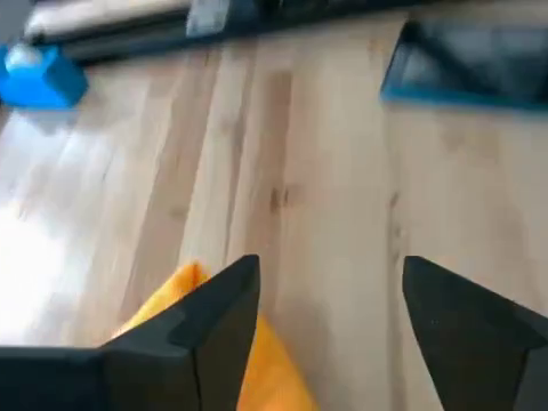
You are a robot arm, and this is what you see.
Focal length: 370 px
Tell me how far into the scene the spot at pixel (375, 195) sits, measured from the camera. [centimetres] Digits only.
29.8
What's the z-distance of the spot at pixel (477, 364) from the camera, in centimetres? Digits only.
6.7
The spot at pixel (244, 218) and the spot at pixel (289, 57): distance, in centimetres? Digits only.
20.1
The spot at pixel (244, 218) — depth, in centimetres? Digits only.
32.1
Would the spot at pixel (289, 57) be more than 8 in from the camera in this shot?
yes
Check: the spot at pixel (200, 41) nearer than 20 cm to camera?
no
